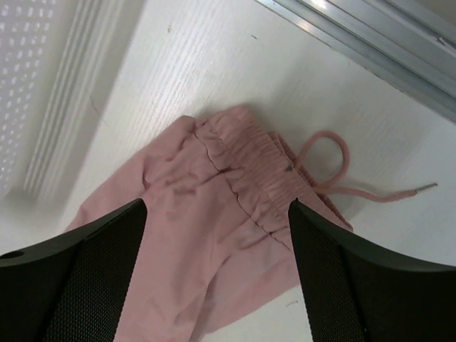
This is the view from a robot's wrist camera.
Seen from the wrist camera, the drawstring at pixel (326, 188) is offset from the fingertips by 96 mm right.
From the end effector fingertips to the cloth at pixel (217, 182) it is 108 mm.
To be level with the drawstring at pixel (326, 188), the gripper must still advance 71 mm.
